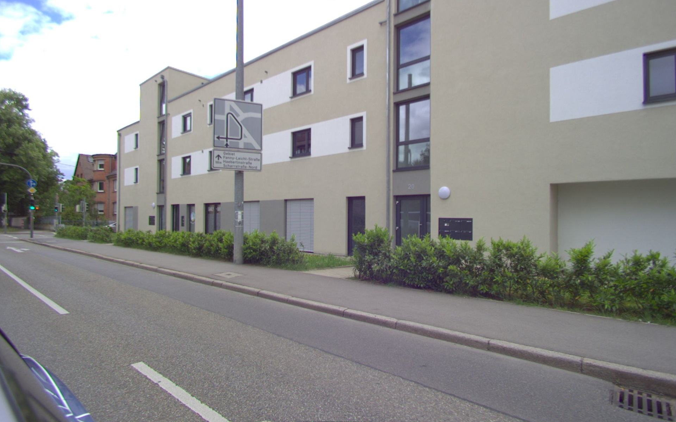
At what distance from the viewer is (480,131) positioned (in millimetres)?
11146

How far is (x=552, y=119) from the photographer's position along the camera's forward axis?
9885 millimetres

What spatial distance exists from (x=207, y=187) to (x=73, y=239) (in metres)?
11.6

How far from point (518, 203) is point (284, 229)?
414 inches

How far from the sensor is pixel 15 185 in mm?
44506

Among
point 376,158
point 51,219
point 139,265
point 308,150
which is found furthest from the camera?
point 51,219

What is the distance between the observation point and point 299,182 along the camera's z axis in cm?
1649

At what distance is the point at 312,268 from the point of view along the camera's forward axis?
1016 cm

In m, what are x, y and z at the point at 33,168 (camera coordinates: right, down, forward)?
(-38.72, -5.23, 44.20)

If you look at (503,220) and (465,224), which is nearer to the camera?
(503,220)

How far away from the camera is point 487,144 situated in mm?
11014

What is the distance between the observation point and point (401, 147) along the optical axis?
45.1 feet

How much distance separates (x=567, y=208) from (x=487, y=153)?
2.83m

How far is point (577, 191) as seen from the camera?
1054 centimetres

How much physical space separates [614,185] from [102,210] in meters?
53.6

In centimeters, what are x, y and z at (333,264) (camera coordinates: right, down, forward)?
(-13, 159, 1081)

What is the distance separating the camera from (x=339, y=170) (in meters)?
14.9

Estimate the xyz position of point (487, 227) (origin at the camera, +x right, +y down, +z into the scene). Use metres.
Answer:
(4.64, 0.49, 10.99)

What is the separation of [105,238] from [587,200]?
77.0ft

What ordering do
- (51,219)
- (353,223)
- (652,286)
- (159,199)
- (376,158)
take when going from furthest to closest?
(51,219) > (159,199) > (353,223) > (376,158) > (652,286)

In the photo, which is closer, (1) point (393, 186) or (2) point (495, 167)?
(2) point (495, 167)

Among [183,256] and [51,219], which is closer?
[183,256]

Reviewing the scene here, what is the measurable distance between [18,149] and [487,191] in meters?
57.2
